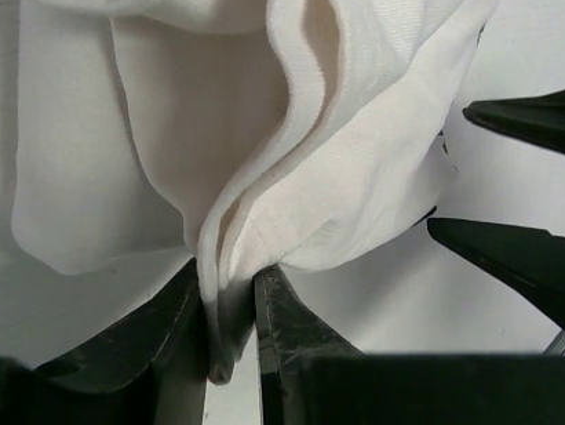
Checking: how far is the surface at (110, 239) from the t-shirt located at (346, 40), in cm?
Taking depth into account, the surface at (110, 239) and the t-shirt located at (346, 40) are 8.7 centimeters apart.
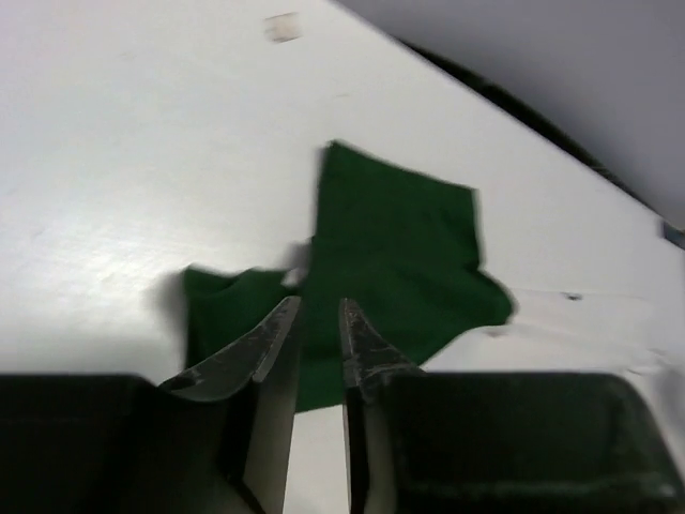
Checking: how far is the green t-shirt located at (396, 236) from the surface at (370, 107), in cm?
Taking depth into account, the green t-shirt located at (396, 236) and the surface at (370, 107) are 11.6 centimeters apart.
